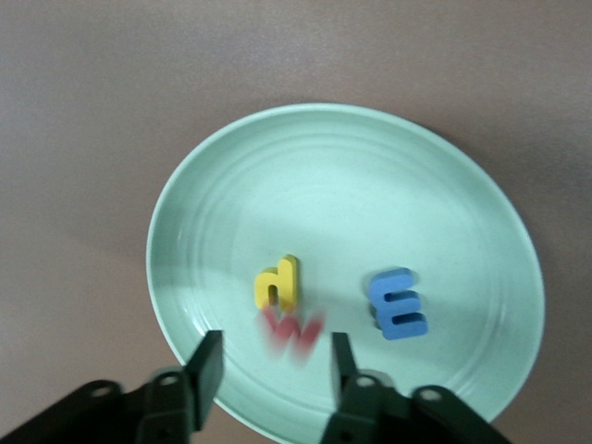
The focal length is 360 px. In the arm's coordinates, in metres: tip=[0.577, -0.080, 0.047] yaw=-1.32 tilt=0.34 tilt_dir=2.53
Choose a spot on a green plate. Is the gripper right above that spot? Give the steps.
Green plate: pixel (443, 177)
Where the gripper would land: (301, 310)
Error right in the picture ≈ 0.068 m
Error up in the picture ≈ 0.081 m
Picture right, in the arm's axes = (cos(yaw), sin(yaw)) = (cos(-1.32), sin(-1.32)) = (0.248, -0.969)
Picture up, in the arm's axes = (-sin(yaw), cos(yaw)) = (0.969, 0.248)
Move = error right × picture right + error up × picture up = 0.068 × (0.248, -0.969) + 0.081 × (0.969, 0.248) = (0.095, -0.046) m
Goal = tip + move = (0.577, -0.080) + (0.095, -0.046) = (0.672, -0.126) m
Length of the move = √(0.095² + (-0.046)²) = 0.106 m
Lined up (within 0.02 m)? 0.106 ≥ 0.02, so no
